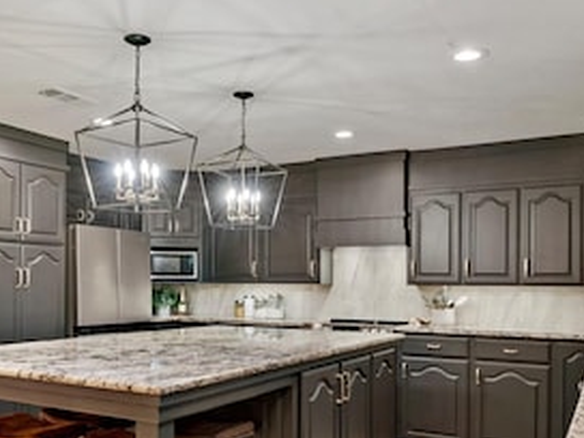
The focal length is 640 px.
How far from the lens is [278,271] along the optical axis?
5.88 meters

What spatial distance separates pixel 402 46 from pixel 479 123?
5.46 feet

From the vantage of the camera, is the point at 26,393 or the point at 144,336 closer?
the point at 26,393

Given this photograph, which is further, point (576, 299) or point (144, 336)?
point (576, 299)

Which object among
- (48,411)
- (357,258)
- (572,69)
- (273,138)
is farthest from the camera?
(357,258)

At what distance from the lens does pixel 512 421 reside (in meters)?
4.59

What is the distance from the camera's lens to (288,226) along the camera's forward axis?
588cm

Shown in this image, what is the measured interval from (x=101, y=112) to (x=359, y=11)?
205 cm

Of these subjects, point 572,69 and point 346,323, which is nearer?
point 572,69

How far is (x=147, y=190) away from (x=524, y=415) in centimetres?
324

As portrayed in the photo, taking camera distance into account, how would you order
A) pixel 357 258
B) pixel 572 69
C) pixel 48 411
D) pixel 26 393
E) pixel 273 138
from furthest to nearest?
1. pixel 357 258
2. pixel 273 138
3. pixel 572 69
4. pixel 48 411
5. pixel 26 393

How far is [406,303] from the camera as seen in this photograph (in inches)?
224

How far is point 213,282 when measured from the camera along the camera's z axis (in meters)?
6.31

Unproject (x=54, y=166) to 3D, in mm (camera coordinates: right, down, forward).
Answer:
(-1844, -398, 4843)

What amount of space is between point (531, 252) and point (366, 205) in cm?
133

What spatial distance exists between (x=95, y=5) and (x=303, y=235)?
3.50 meters

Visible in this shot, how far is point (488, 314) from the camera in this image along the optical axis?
5398 millimetres

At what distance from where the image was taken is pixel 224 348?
3.03m

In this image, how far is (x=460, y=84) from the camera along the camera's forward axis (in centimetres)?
376

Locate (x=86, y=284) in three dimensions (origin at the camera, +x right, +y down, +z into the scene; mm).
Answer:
(-1668, 533, 4991)

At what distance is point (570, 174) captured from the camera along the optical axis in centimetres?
495

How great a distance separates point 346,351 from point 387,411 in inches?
34.5

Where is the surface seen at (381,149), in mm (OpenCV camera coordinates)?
(698, -543, 5463)
